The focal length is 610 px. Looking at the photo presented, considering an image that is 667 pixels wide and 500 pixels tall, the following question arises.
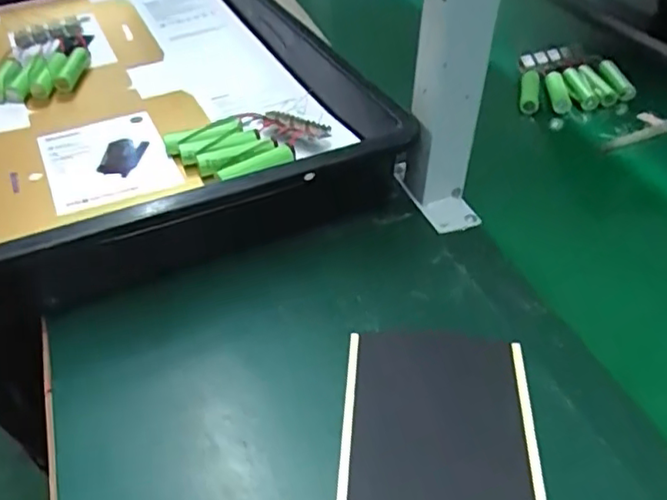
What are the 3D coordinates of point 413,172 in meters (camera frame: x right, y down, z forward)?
(0.065, -0.063, 0.497)

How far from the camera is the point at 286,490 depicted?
32.9cm

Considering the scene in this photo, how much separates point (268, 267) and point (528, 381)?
18.3 cm

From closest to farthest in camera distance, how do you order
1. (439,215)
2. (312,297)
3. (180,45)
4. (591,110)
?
1. (312,297)
2. (439,215)
3. (591,110)
4. (180,45)

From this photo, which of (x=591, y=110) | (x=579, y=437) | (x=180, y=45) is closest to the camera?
(x=579, y=437)

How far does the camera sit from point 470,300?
440 mm

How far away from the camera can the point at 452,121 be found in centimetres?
45.4

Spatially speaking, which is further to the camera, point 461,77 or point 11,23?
point 11,23

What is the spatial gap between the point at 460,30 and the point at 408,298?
0.602ft

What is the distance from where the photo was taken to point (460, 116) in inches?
17.79

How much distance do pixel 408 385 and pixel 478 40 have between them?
0.234 m

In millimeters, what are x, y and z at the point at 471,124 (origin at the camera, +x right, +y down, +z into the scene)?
(103, -94, 458)

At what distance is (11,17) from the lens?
2.435 feet

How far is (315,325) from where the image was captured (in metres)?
0.395

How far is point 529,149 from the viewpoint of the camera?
65.0 centimetres

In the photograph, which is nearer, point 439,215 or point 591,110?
point 439,215

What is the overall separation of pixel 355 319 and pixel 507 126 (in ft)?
1.125

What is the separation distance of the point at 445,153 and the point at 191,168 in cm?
20.9

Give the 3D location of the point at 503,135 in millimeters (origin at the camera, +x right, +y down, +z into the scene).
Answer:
(180, -122, 651)

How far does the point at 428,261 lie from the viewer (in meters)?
0.454

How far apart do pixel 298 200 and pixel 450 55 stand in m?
0.144

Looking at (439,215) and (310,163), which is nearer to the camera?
(310,163)

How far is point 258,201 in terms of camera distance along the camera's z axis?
41.9cm
